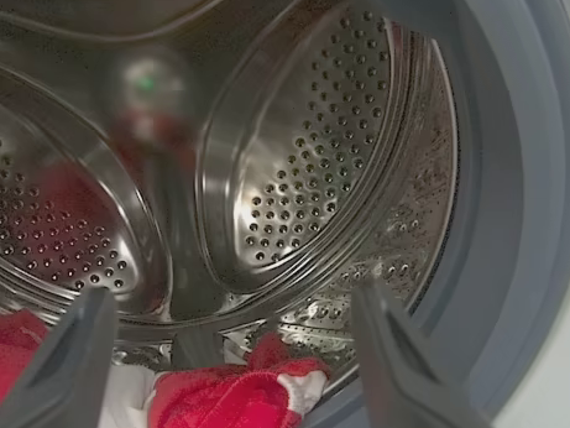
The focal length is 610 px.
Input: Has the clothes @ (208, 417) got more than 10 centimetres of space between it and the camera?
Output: yep
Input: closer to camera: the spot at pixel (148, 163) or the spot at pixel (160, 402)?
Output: the spot at pixel (160, 402)
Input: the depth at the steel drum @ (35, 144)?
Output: approximately 55.2 centimetres
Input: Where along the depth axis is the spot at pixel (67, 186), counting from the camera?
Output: approximately 57.3 centimetres
